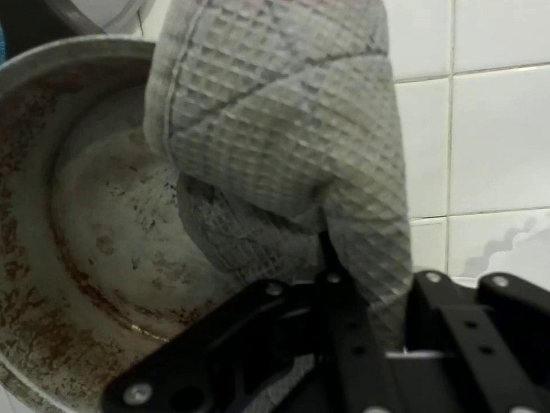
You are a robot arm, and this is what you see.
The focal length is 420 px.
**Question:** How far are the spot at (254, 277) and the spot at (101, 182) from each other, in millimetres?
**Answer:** 95 mm.

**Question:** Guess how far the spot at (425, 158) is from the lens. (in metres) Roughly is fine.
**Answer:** 0.33 m.

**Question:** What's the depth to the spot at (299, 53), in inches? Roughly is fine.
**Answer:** 4 in.

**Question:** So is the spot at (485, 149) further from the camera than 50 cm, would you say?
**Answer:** No.

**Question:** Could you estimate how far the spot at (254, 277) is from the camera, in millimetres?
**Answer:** 155 mm.

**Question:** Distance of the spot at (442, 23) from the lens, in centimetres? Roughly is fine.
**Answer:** 30 cm.

